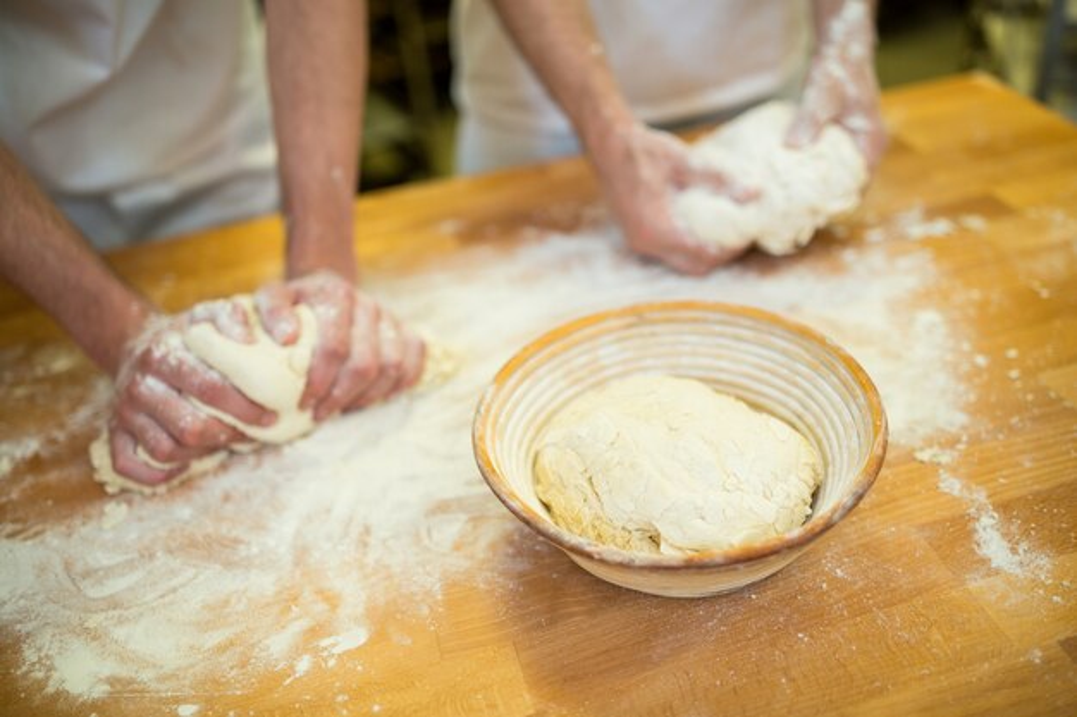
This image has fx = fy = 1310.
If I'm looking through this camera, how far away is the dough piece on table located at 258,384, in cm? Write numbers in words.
Ninety-one centimetres.

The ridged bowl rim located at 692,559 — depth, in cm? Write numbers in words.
Seventy centimetres.

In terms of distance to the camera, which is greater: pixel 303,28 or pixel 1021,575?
Pixel 303,28.

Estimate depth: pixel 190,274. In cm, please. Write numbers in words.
One hundred eighteen centimetres.

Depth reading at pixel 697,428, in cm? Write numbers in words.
Eighty centimetres.

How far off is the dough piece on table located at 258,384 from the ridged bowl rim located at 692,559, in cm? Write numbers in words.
Thirty-six centimetres.

